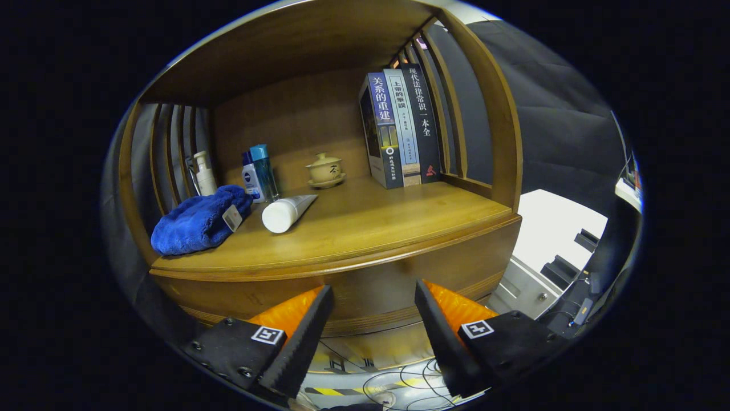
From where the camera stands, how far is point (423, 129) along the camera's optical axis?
282mm

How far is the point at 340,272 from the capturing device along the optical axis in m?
0.139

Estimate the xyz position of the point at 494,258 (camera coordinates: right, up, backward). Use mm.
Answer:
(139, -58, -168)

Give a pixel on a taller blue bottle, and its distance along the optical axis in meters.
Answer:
(265,171), 0.359 meters

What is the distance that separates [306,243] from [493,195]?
0.226m

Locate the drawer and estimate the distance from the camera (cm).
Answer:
(370,288), 15.0 cm

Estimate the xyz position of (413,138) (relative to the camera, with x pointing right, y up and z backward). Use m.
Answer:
(0.074, 0.145, -0.288)

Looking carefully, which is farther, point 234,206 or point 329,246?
point 234,206

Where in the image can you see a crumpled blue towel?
(197, 222)

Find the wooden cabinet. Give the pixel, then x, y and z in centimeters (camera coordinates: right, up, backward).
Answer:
[319, 114], at (-13.2, 30.0, -41.9)

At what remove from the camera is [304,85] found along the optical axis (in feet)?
1.230

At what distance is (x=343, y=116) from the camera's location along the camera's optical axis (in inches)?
16.95

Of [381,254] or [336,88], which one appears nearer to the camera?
[381,254]

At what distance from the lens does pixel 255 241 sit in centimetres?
19.5

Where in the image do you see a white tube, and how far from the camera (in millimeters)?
[287, 211], 198 millimeters

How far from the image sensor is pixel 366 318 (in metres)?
0.166

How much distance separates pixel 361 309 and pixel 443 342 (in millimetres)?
112

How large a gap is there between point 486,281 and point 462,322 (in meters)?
0.145

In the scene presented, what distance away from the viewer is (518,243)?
294mm

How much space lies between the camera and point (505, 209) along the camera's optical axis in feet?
0.553

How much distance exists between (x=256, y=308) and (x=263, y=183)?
0.320 meters

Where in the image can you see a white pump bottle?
(204, 173)
